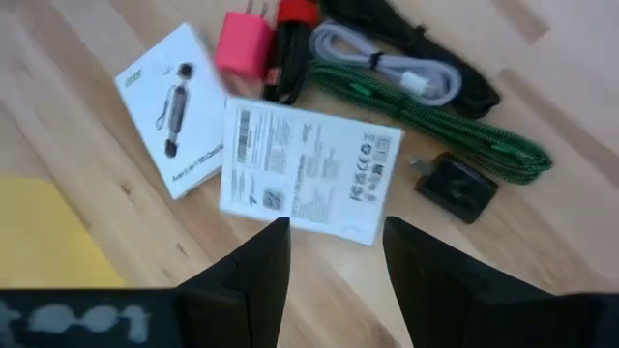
[request] What's the small black block at (456, 187)'s width?
[reply] 3.9 cm
[request] What's the depth to the small black block at (456, 187)?
[reply] 19.2 cm
